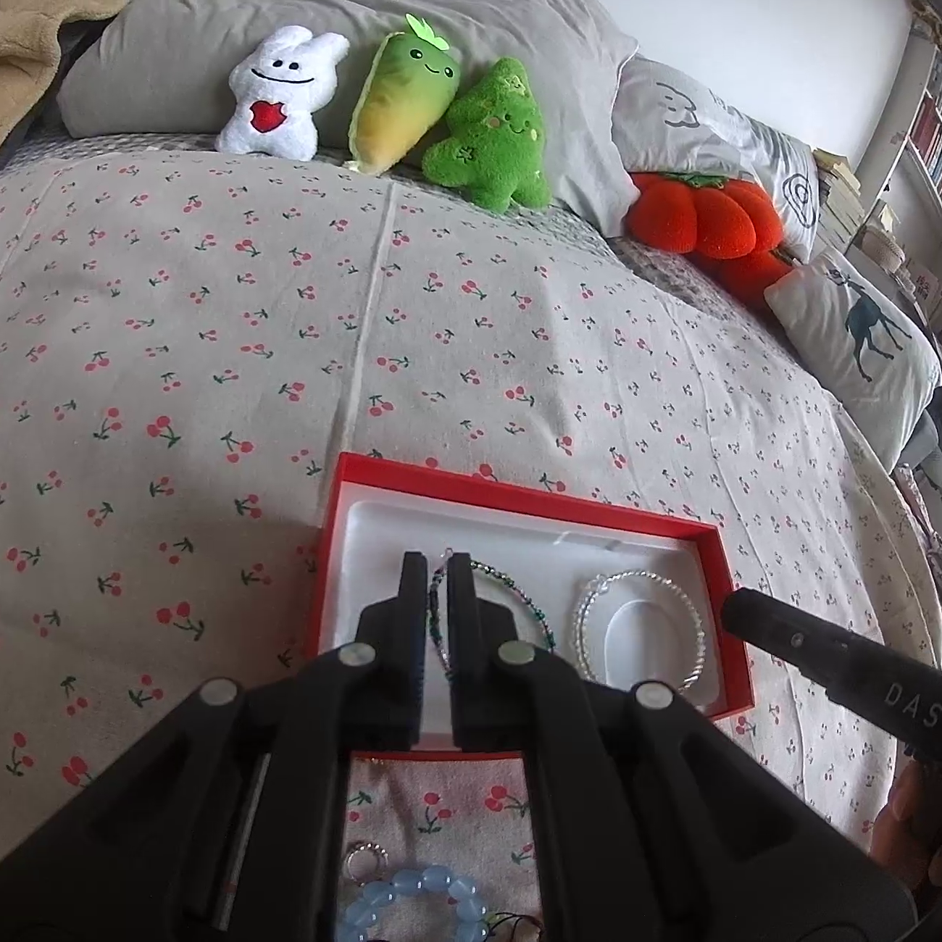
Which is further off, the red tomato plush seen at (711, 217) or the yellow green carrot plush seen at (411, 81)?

the red tomato plush

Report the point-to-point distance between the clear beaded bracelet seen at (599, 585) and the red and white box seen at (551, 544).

~0.028 m

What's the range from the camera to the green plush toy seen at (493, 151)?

~0.408 m

